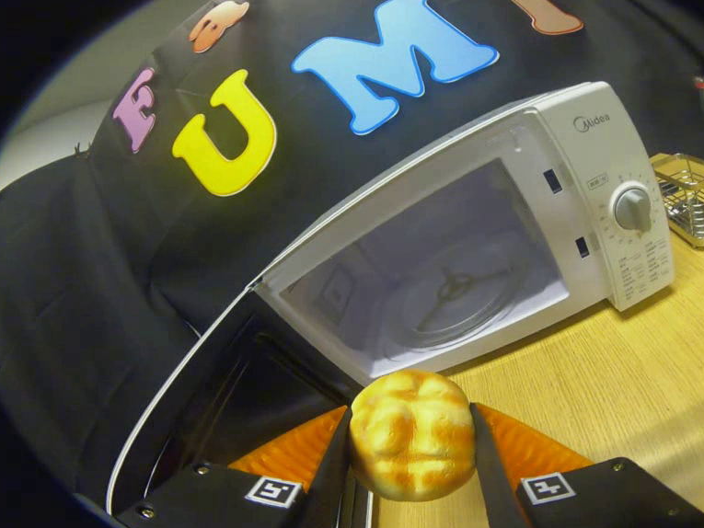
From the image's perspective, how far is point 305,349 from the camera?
304mm

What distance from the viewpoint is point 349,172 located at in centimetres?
61.0

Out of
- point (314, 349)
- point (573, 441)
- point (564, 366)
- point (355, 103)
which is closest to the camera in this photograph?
point (573, 441)

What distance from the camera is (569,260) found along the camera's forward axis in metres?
0.200

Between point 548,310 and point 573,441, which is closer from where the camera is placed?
point 573,441

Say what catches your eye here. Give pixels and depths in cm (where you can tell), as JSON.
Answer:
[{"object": "glass turntable", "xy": [451, 303]}, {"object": "round dial", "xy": [632, 208], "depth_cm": 15.1}, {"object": "wire mesh basket", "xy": [695, 200]}, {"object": "round golden bread roll", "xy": [411, 434], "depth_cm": 10.4}, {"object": "wooden table", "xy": [689, 390]}, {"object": "white microwave", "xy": [551, 206], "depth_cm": 18.4}]

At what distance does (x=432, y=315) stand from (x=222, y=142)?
2.195ft

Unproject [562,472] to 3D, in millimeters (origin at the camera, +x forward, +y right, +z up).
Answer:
(55, 63, -76)

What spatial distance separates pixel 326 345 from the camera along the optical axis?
31.4 centimetres

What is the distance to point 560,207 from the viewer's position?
0.182 meters

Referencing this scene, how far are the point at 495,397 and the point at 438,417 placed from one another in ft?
0.590

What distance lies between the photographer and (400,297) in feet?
1.436

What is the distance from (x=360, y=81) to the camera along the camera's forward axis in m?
0.505

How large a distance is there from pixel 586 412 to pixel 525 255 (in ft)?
0.770

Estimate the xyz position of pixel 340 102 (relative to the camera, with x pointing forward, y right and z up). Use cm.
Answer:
(54.3, -4.1, 38.3)

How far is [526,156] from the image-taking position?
0.172 m

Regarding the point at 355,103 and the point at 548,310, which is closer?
the point at 548,310

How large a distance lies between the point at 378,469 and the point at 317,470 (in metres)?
0.033
